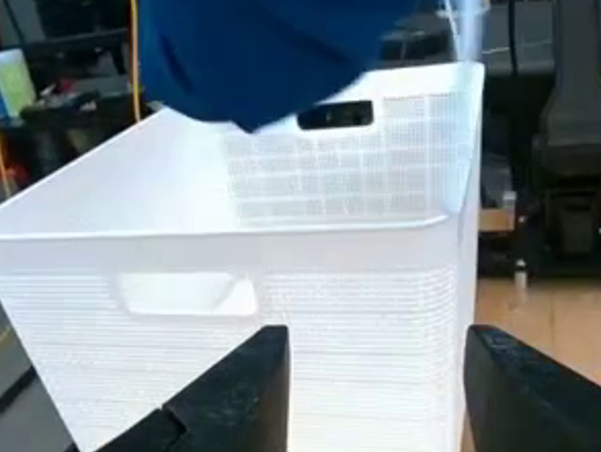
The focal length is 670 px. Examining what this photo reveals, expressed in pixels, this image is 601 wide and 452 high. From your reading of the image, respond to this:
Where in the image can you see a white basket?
[335,116]

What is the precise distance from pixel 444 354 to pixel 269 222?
402mm

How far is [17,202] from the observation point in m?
0.441

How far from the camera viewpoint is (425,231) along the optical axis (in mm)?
308

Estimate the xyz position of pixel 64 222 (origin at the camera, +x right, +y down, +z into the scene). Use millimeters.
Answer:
(-171, -2, 481)

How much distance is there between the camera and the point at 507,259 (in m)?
0.672

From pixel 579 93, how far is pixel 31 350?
502 mm

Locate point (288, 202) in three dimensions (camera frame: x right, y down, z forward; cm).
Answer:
(-1.3, -2.5, 71.1)

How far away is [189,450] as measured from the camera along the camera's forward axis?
0.214ft

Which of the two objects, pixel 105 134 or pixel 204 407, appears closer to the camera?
pixel 204 407

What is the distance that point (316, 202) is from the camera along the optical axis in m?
0.702

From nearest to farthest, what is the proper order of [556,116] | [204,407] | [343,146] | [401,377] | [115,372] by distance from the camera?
[204,407] < [401,377] < [115,372] < [556,116] < [343,146]

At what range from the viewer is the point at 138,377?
402 mm

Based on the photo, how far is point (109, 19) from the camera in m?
3.658

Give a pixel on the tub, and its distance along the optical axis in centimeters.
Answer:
[251,261], 33.9 centimeters

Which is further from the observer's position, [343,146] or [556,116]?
[343,146]

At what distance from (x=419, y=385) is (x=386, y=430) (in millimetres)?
40

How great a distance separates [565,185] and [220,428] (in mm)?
635

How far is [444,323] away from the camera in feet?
1.101
